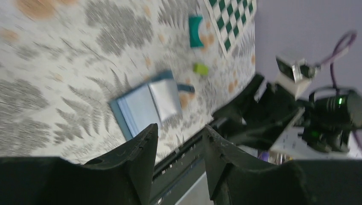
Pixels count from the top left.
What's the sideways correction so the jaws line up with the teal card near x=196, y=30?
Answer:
right 0.037 meters
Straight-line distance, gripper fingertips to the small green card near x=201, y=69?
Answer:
about 0.358 meters
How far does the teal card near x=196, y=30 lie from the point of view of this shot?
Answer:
about 0.453 meters
